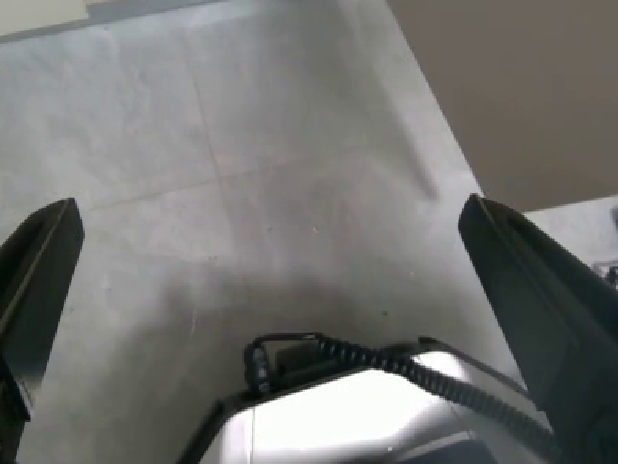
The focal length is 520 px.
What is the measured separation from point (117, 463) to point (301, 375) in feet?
1.162

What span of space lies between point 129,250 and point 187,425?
0.259 m

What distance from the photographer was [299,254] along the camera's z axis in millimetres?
766

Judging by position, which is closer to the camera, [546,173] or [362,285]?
[546,173]

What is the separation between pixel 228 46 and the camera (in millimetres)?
761

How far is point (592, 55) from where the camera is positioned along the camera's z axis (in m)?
0.493

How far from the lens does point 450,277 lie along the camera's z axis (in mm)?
828

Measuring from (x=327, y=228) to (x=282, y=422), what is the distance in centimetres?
34.9

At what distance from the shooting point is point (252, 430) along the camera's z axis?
483 mm

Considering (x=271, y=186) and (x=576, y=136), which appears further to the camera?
(x=271, y=186)

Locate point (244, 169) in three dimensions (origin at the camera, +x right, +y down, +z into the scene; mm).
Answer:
(-97, -92, 752)

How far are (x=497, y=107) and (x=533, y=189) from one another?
0.333ft

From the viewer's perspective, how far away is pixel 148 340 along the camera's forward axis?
700 mm

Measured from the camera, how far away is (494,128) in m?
0.636

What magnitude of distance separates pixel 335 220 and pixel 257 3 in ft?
1.151

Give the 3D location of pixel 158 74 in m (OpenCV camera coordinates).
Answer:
(-0.221, -0.230, 0.730)

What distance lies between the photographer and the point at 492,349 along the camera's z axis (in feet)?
2.748

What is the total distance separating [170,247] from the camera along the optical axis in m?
0.715

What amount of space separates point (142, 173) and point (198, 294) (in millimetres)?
192

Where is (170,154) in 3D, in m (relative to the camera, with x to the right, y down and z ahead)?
(-0.201, -0.112, 0.725)
